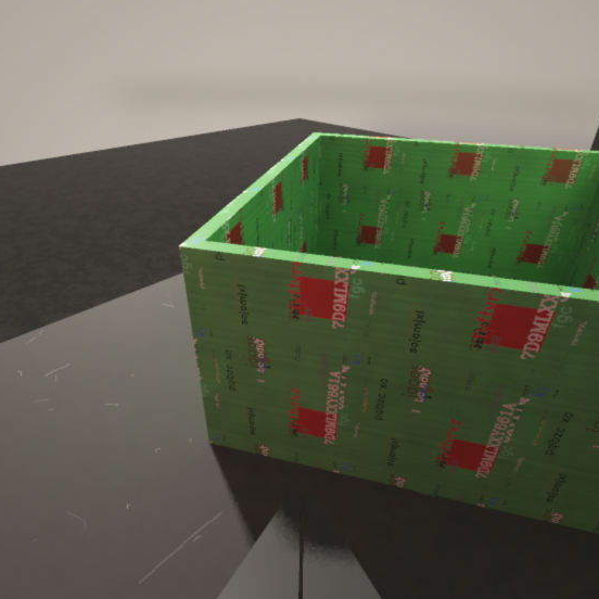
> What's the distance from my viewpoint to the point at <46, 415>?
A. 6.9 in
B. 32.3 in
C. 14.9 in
A
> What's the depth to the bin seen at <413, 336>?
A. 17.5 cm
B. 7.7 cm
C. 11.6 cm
C
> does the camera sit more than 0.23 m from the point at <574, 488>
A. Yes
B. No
B
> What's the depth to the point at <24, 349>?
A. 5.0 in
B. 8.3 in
B
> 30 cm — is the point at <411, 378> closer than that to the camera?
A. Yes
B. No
A
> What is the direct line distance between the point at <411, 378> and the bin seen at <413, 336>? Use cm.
1.5 cm
